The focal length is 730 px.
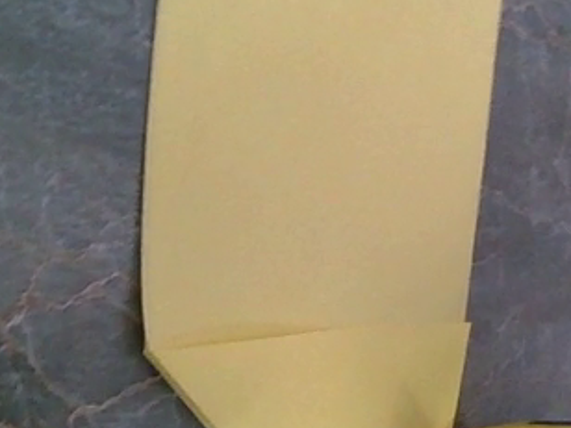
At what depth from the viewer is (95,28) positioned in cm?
10.9

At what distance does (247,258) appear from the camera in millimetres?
132

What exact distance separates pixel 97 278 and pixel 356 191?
0.062 meters

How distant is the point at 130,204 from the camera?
11.4 cm

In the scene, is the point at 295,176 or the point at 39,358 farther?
the point at 295,176

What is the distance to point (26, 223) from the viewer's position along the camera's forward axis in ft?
0.336

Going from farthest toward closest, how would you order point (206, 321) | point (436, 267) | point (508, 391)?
1. point (508, 391)
2. point (436, 267)
3. point (206, 321)

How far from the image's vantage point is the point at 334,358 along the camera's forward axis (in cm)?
14.8

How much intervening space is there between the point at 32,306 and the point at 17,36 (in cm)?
3.6

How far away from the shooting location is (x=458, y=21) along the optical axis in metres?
0.179

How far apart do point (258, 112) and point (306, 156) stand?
0.048 feet

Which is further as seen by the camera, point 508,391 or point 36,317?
point 508,391

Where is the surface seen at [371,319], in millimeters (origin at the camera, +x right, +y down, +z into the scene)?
(19, 23, 158)

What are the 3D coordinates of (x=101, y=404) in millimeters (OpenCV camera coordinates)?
(-27, 29, 111)

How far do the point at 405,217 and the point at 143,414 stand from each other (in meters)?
0.076

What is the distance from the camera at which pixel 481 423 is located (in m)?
0.196

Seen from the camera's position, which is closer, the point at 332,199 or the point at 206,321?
the point at 206,321

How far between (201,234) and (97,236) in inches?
0.76

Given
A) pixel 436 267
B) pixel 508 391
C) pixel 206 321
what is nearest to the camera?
pixel 206 321

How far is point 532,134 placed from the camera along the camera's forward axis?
0.702 ft

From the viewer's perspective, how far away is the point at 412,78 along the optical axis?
0.167 meters

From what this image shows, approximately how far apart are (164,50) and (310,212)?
0.141 feet

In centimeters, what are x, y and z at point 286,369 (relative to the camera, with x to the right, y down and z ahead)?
(0.0, 3.0, 13.8)
